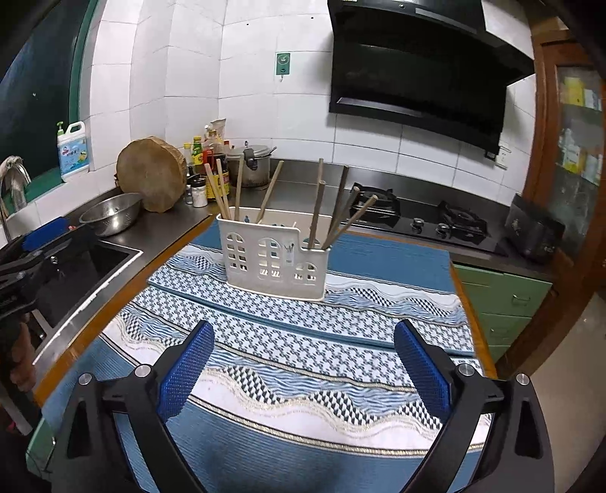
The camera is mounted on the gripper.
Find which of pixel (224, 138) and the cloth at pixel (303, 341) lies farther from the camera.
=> That would be pixel (224, 138).
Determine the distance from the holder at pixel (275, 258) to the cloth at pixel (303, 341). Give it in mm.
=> That's roughly 143 millimetres.
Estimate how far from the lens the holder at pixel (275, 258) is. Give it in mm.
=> Approximately 384 millimetres.
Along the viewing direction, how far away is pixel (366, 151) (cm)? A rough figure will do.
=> About 105 centimetres from the camera.
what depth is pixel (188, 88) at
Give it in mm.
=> About 771 millimetres from the camera.
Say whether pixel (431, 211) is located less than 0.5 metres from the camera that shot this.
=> no
